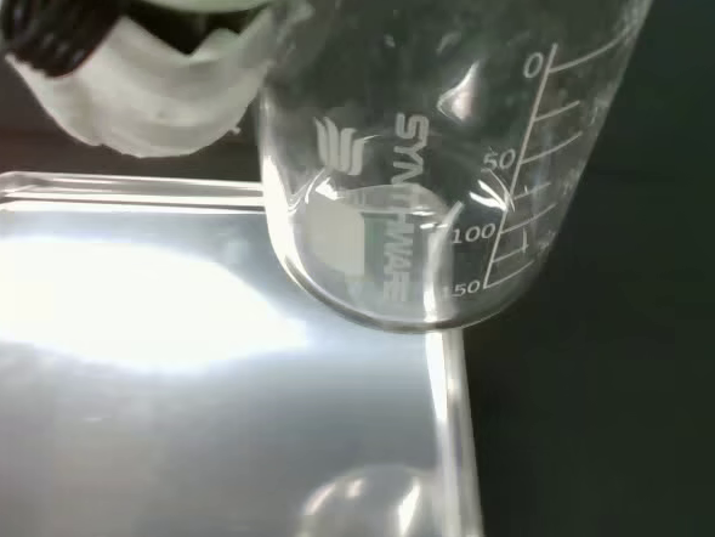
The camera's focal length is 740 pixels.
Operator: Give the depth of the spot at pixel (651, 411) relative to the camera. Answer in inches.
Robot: 12.5
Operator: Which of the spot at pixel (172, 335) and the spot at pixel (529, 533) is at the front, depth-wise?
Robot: spot at pixel (529, 533)
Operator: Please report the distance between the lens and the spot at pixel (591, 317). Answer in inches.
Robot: 13.7
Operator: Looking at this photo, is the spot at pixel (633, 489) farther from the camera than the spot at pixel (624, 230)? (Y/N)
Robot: N
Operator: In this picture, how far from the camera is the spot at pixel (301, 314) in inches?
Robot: 13.5
